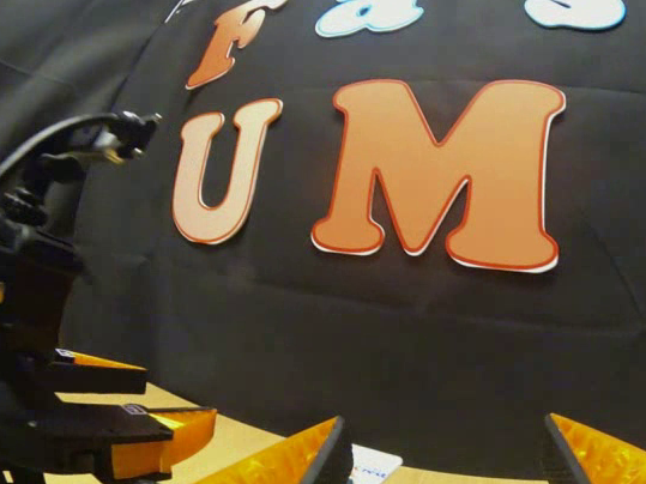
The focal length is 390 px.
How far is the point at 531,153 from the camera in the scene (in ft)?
1.452

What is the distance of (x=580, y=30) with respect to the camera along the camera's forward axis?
1.394 feet

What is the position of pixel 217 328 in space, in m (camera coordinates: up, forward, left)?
(-0.179, 0.701, 0.209)

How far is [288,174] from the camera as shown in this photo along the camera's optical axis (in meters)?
0.643

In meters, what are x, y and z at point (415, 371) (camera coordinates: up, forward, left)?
(-0.208, 0.504, -0.122)

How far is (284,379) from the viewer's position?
0.617 m

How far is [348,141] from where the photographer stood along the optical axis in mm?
587

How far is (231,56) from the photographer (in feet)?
2.658

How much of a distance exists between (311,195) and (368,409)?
386 millimetres

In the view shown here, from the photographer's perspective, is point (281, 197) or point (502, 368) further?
point (281, 197)

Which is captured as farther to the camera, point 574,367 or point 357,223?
point 357,223

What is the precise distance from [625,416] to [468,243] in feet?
1.178

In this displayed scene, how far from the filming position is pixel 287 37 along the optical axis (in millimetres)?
731

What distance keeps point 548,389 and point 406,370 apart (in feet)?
0.661

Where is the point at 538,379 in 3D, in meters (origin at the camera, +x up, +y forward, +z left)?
(-0.208, 0.416, -0.271)

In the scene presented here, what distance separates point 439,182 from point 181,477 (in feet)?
1.983

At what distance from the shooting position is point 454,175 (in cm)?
49.3

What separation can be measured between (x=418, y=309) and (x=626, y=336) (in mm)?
286

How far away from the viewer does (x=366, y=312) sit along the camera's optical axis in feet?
1.793

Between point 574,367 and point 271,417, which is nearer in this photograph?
point 574,367

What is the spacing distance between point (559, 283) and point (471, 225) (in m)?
0.144
